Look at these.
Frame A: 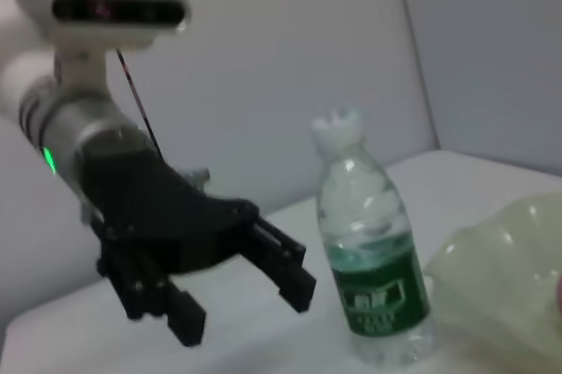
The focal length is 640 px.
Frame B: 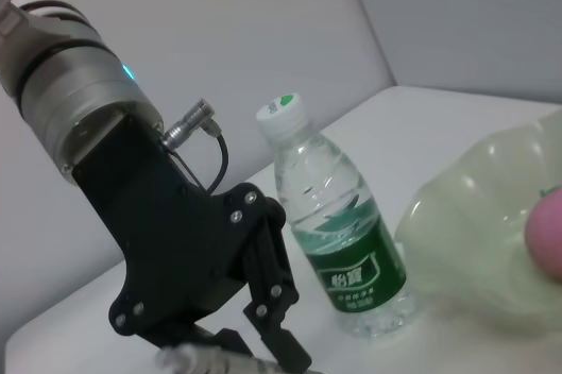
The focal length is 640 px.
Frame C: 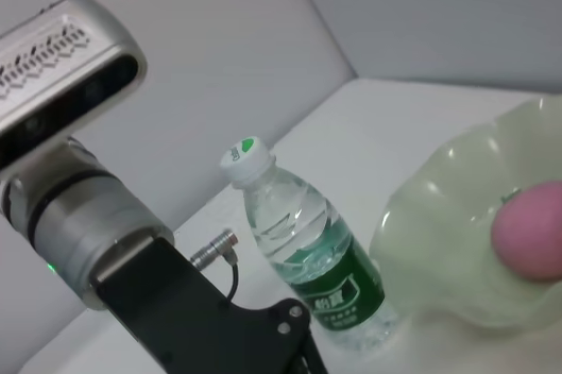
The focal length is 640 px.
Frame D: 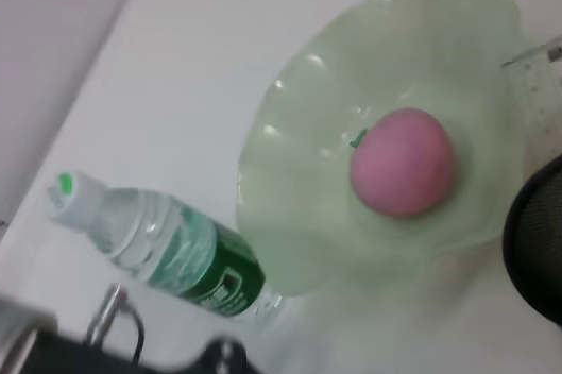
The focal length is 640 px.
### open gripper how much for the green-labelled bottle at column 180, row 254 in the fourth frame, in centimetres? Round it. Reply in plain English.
Approximately 6 centimetres.

